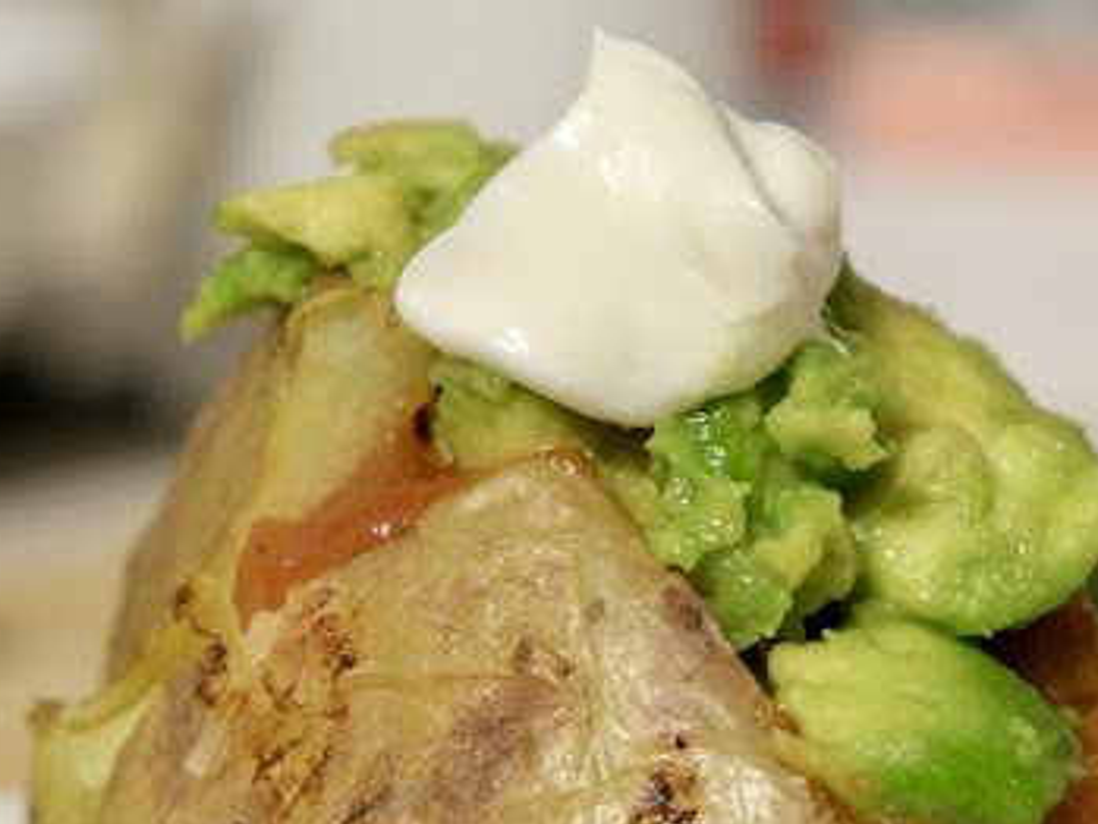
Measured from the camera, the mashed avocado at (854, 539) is 9.3 in away.
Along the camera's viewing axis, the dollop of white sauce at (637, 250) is 9.2 in out.
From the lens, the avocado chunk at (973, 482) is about 9.3 in away.
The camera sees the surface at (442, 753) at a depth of 9.2 in.
